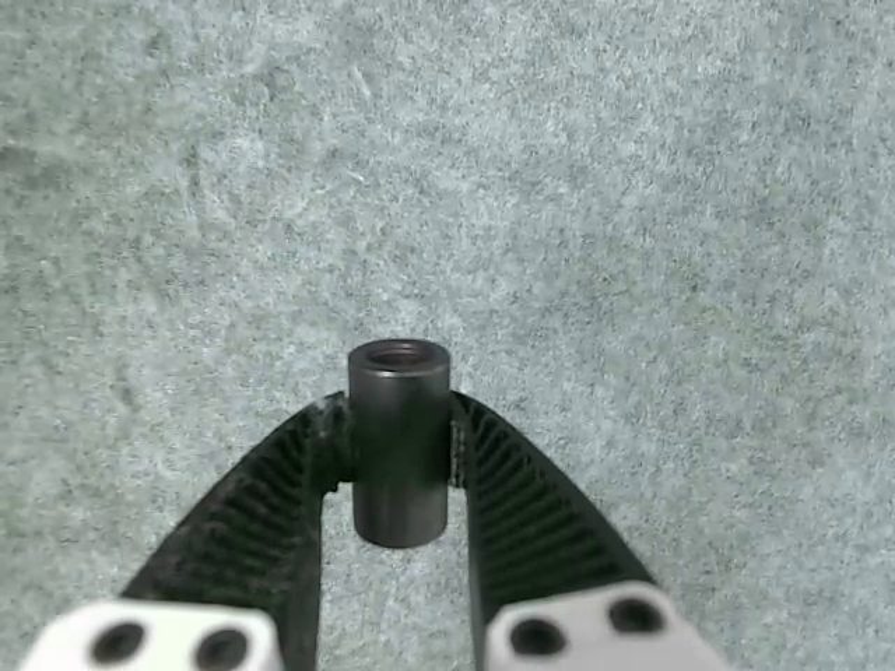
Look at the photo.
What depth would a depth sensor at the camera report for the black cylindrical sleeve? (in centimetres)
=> 12.5 cm.
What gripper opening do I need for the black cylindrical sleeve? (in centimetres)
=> Around 1.9 cm across.
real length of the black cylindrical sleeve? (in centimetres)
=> Estimated 4.3 cm.
